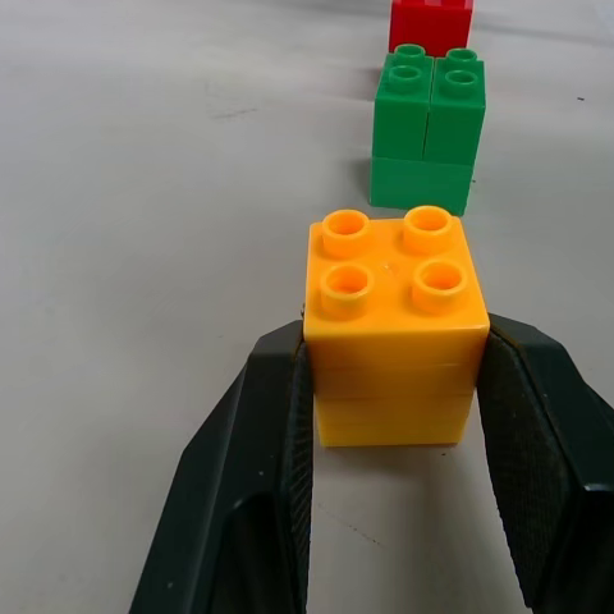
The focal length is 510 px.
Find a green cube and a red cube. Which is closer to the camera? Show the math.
Green cube: at (458, 83), depth ≈ 14.2 cm
Red cube: at (432, 24), depth ≈ 19.6 cm
Depths: 14.2 < 19.6
Closer: green cube
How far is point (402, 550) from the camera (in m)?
0.096
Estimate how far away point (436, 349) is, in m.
0.088
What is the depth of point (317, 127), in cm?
20.6
